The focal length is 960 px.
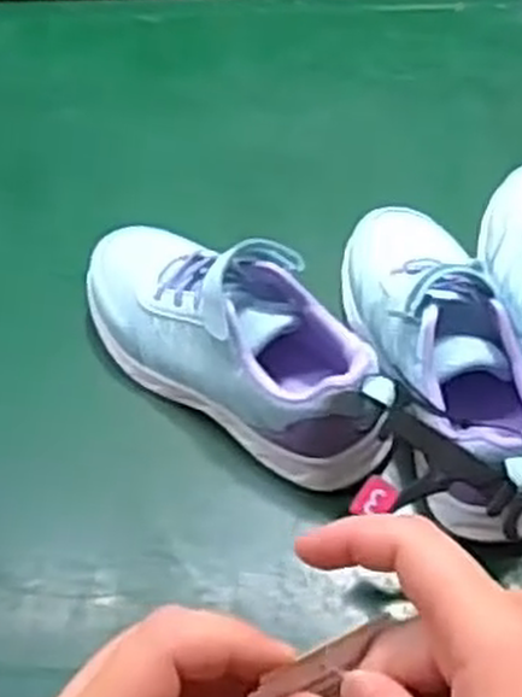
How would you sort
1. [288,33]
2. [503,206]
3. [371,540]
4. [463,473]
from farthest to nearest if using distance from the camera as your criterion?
[288,33], [503,206], [463,473], [371,540]

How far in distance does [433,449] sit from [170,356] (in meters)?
0.18

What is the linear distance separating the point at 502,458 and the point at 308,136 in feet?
1.28

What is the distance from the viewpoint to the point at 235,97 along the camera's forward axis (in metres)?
0.83

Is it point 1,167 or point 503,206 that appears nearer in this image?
point 503,206

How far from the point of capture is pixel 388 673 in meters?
0.27

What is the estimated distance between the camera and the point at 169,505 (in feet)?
1.91

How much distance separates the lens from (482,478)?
487mm

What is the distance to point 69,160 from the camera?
2.604 feet

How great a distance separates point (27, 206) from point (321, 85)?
27.5cm

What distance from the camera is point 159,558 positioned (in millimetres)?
555

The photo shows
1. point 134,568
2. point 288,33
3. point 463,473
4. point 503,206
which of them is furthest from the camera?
point 288,33

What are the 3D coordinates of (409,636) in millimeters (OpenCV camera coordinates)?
(42, 80, 274)

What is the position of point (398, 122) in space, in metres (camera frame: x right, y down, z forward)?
(0.114, -0.188, 0.780)

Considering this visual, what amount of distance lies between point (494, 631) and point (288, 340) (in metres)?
0.35

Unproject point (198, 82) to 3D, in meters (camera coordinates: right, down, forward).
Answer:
(-0.057, -0.239, 0.850)

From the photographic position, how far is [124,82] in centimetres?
86.2

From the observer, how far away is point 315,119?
0.80 meters

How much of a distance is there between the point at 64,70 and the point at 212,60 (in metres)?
0.14

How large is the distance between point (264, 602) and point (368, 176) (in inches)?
14.01

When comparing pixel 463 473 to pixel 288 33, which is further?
pixel 288 33

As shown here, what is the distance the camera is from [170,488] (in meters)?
0.59

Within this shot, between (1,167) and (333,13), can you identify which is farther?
(333,13)
